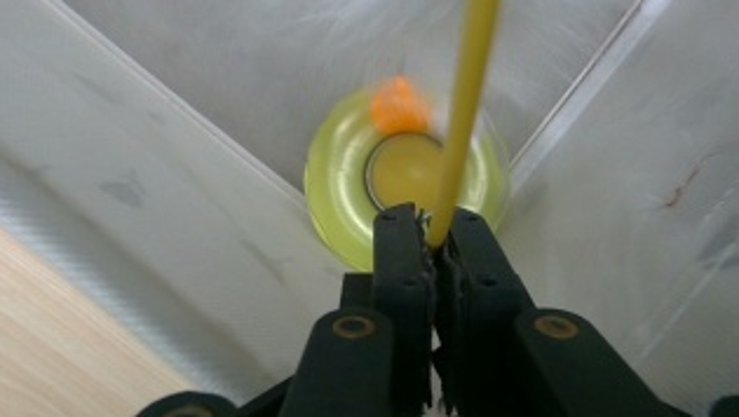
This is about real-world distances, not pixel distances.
I want to know how far the point at (571, 66) is from the point at (73, 298). Round it. Reply in plain English. -> Roughly 29 centimetres.
closer one? the point at (371, 387) / the point at (73, 298)
Reply in plain English. -> The point at (371, 387) is closest.
From where this photo was taken, how far away is the point at (486, 111)? Round it. Reply in plain English. -> Approximately 26 centimetres.
How far into the scene is the point at (536, 108), counting from the camera? Round it. Reply in plain English. -> The depth is 26 centimetres.
